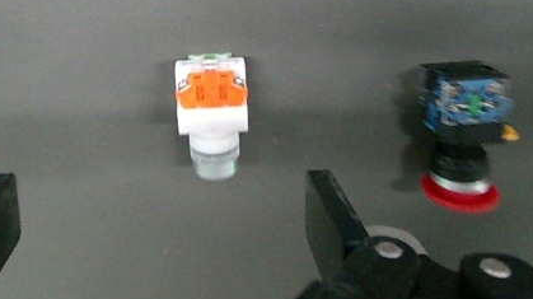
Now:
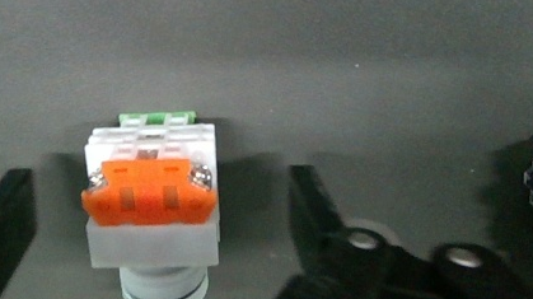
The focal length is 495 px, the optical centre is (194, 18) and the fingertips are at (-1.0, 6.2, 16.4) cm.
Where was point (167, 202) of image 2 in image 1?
[221, 95]
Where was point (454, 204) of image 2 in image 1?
[378, 106]
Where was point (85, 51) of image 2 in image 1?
[172, 16]
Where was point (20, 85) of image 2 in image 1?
[133, 37]
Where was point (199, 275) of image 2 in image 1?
[235, 139]
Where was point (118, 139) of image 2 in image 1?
[192, 64]
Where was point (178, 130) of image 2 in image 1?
[224, 60]
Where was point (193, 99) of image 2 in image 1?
[230, 45]
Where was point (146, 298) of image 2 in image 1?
[207, 152]
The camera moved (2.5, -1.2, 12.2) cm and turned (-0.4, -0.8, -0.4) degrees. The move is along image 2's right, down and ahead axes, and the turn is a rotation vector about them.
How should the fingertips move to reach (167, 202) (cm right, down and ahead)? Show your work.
In image 1: (221, 95)
Lens distortion: small
Without the rotation = (221, 95) rotated by (0.4, 0.8, 0.4) degrees = (227, 92)
Parallax in y = 92 - 202 = -110 px
Pixels from centre = 92 - 18 = 74 px
Depth = (focal length × move down - pixels from centre × move ahead) / parallax = (495 × (-1.2) - 74 × 12.2) / (-110) = (-594 - 902.8) / (-110) = -1496.8 / (-110) = 13.6 cm
Right of the camera = (x - centre x) × depth / focal length = (167 - 194) × 13.6 / 495 = -0.7 cm
Down from the camera = (y - centre y) × depth / focal length = (202 - 18) × 13.6 / 495 = 5.1 cm
From the fingertips = (right, down, depth) - fingertips = (-0.7, 5.1, 13.6) - (-1.0, 6.2, 16.4) = (0.3, -1.1, -2.8) cm
Between the fingers? maybe
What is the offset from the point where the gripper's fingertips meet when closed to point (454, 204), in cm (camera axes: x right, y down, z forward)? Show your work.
In image 1: (378, 106)
Lens distortion: small
Without the rotation = (378, 106) rotated by (0.4, 0.8, 0.4) degrees = (385, 104)
Parallax in y = 104 - 204 = -100 px
Pixels from centre = 104 - 18 = 86 px
Depth = (focal length × move down - pixels from centre × move ahead) / parallax = (495 × (-1.2) - 86 × 12.2) / (-100) = (-594 - 1049.2) / (-100) = -1643.2 / (-100) = 16.4 cm
Right of the camera = (x - centre x) × depth / focal length = (454 - 194) × 16.4 / 495 = 8.6 cm
Down from the camera = (y - centre y) × depth / focal length = (204 - 18) × 16.4 / 495 = 6.2 cm
From the fingertips = (right, down, depth) - fingertips = (8.6, 6.2, 16.4) - (-1.0, 6.2, 16.4) = (9.6, 0.0, 0.0) cm
Between the fingers? no
